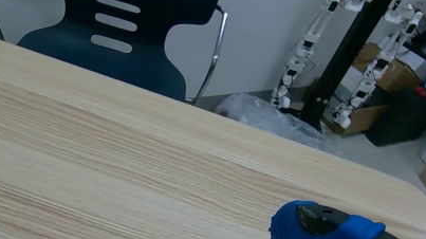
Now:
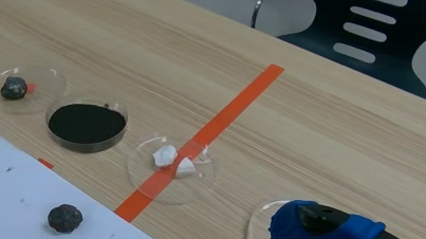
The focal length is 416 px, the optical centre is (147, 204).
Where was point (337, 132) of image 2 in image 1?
[30, 137]
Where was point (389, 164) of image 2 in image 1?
[91, 167]
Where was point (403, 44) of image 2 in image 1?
[152, 33]
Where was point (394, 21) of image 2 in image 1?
[139, 10]
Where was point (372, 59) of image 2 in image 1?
[129, 49]
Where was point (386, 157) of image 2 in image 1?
[87, 159]
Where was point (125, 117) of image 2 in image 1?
out of view
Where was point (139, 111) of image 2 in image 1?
out of view
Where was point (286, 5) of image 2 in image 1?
out of view
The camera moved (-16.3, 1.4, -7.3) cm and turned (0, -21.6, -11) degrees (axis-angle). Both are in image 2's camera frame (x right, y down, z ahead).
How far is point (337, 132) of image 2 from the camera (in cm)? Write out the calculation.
Same point in image 1: (30, 137)
Lens distortion: small
With the camera's turn undone = (30, 137) rotated by (0, 21.6, 11) degrees = (203, 133)
Disparity in x = 203 - 337 = -134 px
Pixels from centre = 203 - 147 = 56 px
Depth = (focal length * move right - pixels from centre * move ahead) / disparity = (416 * (-16.3) - 56 * (-7.3)) / (-134) = (-6780.8 - (-408.8)) / (-134) = -6372 / (-134) = 47.6 cm
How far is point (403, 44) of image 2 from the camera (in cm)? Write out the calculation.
Same point in image 1: (152, 33)
Lens distortion: too large to triangulate
Depth ≈ 101.4 cm
